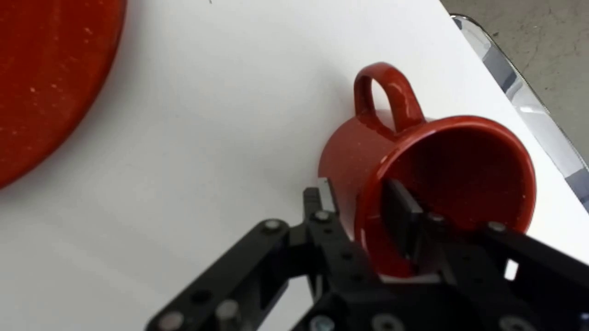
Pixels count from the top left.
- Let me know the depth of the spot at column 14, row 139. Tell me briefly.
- Somewhere near 16.3 cm.
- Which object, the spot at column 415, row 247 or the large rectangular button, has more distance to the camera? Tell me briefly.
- I can't answer that: there isn't a large rectangular button in the photo.
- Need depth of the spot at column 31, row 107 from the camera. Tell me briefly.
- The depth is 16.1 cm.
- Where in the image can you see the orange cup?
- column 435, row 166
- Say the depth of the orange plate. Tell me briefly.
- I'd say 15.9 cm.
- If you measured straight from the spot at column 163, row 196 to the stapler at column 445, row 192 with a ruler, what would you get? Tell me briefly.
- No stapler in view, so I can't say.
